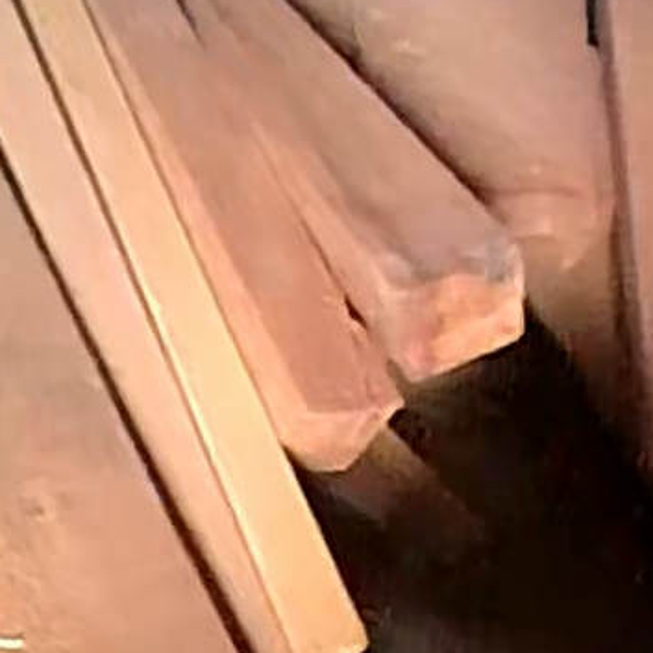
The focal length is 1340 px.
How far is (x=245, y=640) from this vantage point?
65.5cm

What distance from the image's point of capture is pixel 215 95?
861 millimetres

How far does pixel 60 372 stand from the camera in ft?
2.258

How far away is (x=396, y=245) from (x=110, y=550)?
23.1 cm

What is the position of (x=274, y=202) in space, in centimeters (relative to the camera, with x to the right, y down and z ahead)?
(-3.0, -7.2, 77.5)

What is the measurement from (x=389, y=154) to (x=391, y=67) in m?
0.199

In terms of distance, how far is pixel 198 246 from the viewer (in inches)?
30.50

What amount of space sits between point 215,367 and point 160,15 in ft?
0.984

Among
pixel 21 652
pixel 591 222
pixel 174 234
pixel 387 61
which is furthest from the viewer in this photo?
pixel 387 61

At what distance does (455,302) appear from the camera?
2.350 feet

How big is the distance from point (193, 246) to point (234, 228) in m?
0.026

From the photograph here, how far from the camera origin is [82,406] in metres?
0.680

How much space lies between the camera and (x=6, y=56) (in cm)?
83.1

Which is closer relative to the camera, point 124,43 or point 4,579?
point 4,579

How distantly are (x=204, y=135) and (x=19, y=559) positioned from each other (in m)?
0.319

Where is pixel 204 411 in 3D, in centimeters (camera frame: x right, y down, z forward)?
(-6.6, 4.6, 72.4)

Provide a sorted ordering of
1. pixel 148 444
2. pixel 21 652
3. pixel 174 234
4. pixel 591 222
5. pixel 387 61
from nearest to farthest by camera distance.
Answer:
pixel 21 652 → pixel 148 444 → pixel 174 234 → pixel 591 222 → pixel 387 61

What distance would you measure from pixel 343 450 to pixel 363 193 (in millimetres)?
146

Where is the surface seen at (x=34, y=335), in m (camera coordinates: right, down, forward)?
(-0.156, 0.005, 0.702)

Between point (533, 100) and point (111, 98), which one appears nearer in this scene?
point (111, 98)

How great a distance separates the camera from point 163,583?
0.645 meters

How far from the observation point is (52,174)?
2.604 feet
